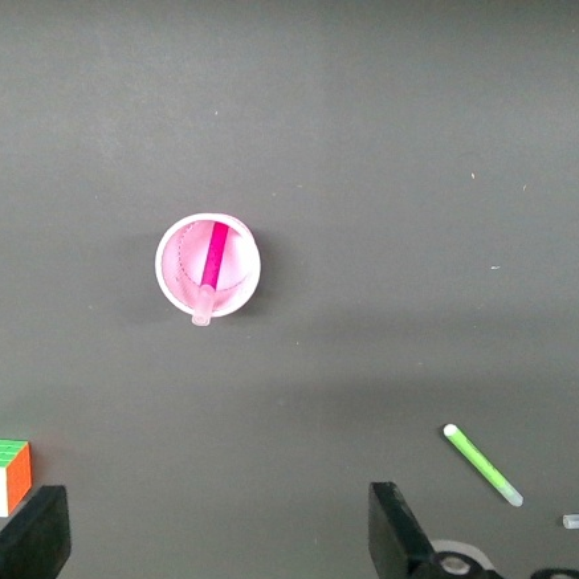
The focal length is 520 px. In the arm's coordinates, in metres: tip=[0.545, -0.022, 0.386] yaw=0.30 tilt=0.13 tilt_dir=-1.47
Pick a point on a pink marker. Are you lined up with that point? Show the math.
Pink marker: pixel (203, 308)
Spot straight below the gripper: (252, 303)
Error right in the image ~ -0.041 m
Error up in the image ~ 0.014 m
Image right, in the arm's axes = (cos(yaw), sin(yaw)) = (cos(0.30), sin(0.30)) = (0.955, 0.296)
Image up, in the arm's axes = (-sin(yaw), cos(yaw)) = (-0.296, 0.955)
Move = error right * image right + error up * image up = -0.041 * (0.955, 0.296) + 0.014 * (-0.296, 0.955) = (-0.043, 0.001) m
New position = tip + move = (0.545, -0.022) + (-0.043, 0.001) = (0.502, -0.021) m
Distance to move = sqrt((-0.043)**2 + 0.001**2) = 0.043 m
Lined up (within 0.02 m)? 0.043 >= 0.02, so no
